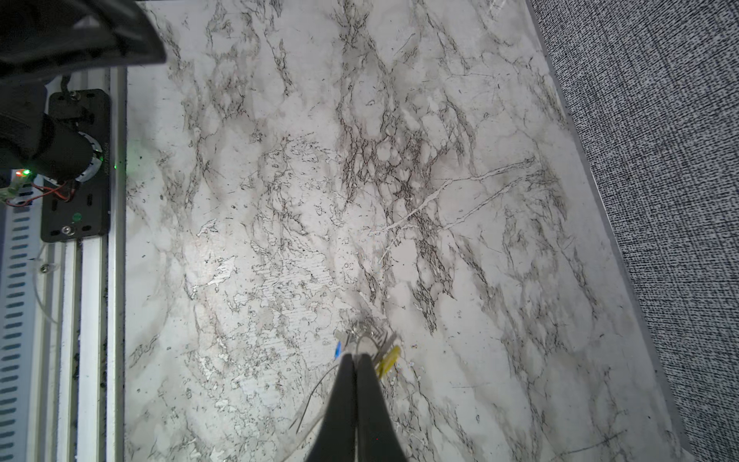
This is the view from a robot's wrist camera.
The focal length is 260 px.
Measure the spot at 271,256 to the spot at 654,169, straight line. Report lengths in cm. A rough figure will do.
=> ~57 centimeters
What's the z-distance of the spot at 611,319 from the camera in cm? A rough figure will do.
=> ~39 centimeters
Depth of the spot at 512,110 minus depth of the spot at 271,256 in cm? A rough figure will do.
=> ~9 centimeters
